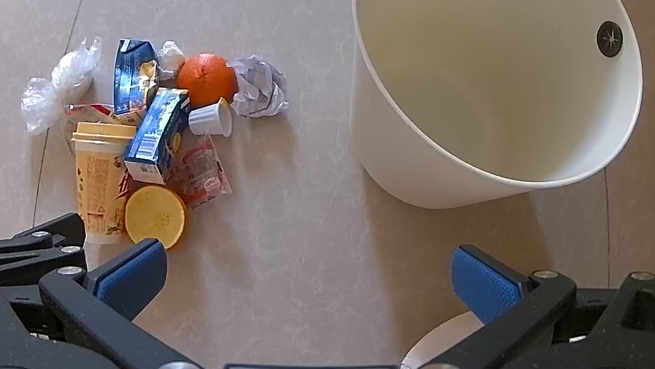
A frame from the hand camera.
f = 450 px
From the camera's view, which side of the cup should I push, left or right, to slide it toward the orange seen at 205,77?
left
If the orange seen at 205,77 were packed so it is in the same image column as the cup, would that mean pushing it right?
no
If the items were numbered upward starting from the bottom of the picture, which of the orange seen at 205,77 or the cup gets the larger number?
the orange
